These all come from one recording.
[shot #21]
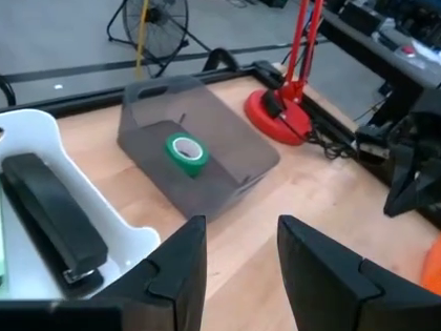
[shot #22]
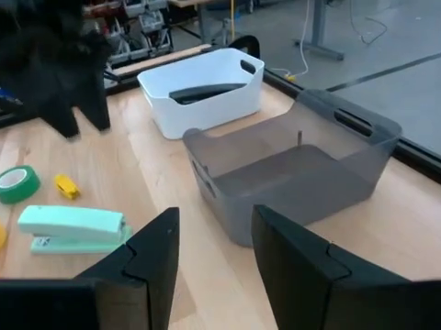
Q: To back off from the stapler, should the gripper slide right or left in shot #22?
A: right
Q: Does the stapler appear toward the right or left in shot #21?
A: left
